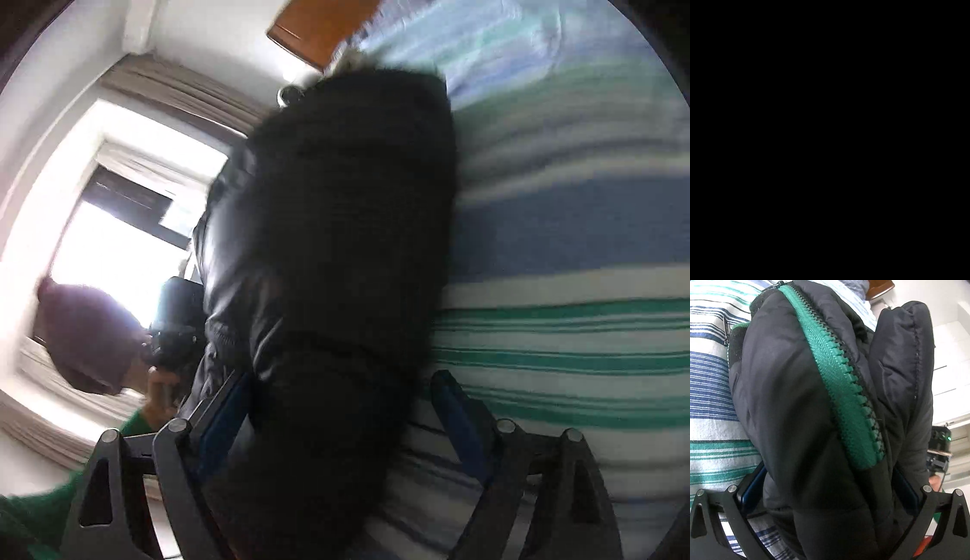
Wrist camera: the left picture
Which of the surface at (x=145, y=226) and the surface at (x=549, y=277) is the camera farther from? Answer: The farther one is the surface at (x=145, y=226).
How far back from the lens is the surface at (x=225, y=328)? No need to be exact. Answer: I'd estimate 12 cm.
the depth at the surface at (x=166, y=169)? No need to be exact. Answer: Looks like 201 cm.
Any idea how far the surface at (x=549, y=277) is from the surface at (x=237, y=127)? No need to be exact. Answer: Somewhere around 235 cm.
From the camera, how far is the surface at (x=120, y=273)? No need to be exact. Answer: Looks like 193 cm.
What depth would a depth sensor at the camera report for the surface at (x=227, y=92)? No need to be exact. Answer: Maybe 163 cm.
